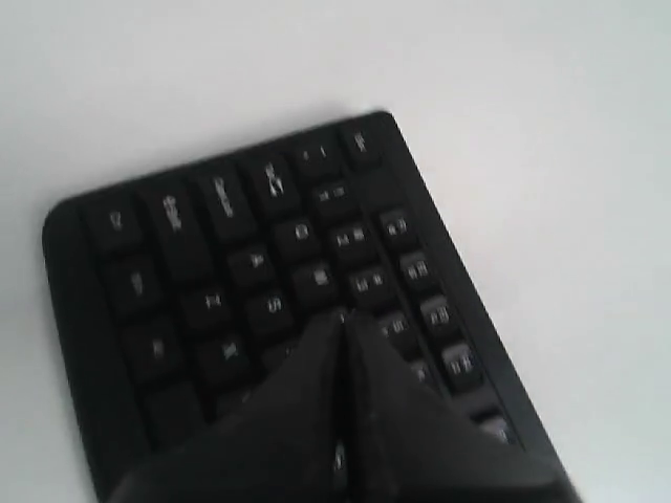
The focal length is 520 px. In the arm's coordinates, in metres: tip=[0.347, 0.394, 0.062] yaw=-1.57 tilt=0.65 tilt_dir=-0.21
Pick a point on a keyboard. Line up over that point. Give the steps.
Keyboard: pixel (190, 271)
Going straight down, the gripper lands at: (300, 374)
Error right in the image ≈ -0.042 m
Error up in the image ≈ 0.033 m
Image right, in the arm's axes = (cos(yaw), sin(yaw)) = (cos(-1.57), sin(-1.57)) = (0.001, -1.000)
Image up, in the arm's axes = (-sin(yaw), cos(yaw)) = (1.000, 0.001)
Move = error right × image right + error up × image up = -0.042 × (0.001, -1.000) + 0.033 × (1.000, 0.001) = (0.033, 0.042) m
Target = tip + move = (0.347, 0.394) + (0.033, 0.042) = (0.380, 0.436) m
Length of the move = √(0.033² + 0.042²) = 0.053 m
Lined up to begin with (within 0.02 m)? 0.053 ≥ 0.02, so no
